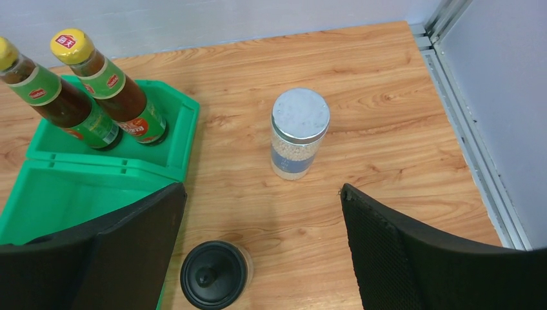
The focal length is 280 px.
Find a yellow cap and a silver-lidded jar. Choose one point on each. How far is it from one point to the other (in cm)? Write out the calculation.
Yellow cap: at (71, 44), depth ≈ 24.5 cm
Silver-lidded jar: at (300, 112), depth ≈ 27.0 cm
Gap in the image plane ≈ 21.6 cm
Depth gap = 27.0 - 24.5 = 2.5 cm
Total distance = sqrt(gap in the image plane^2 + depth gap^2) = sqrt(21.6^2 + 2.5^2) = 21.7 cm
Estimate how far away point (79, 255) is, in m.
0.072
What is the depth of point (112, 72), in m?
0.287
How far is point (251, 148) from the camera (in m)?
0.418
